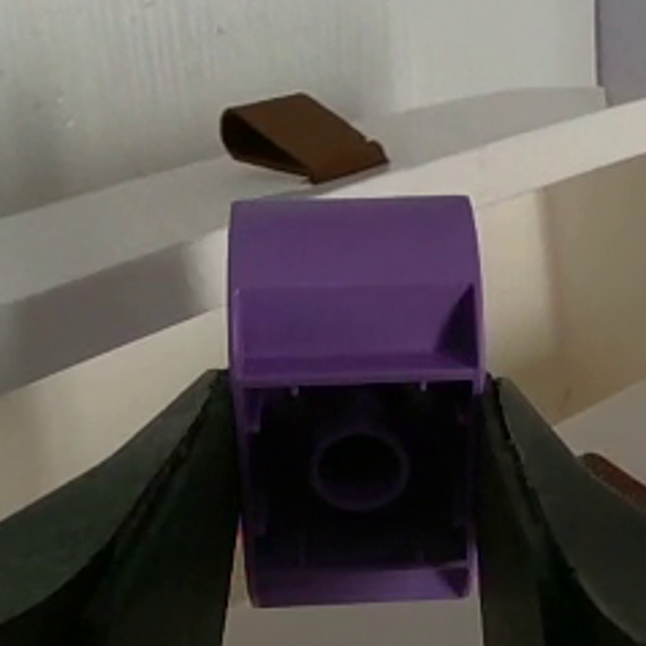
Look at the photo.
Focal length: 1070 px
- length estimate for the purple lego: 5.3 cm
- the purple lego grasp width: 3.1 cm
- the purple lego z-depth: 13.3 cm
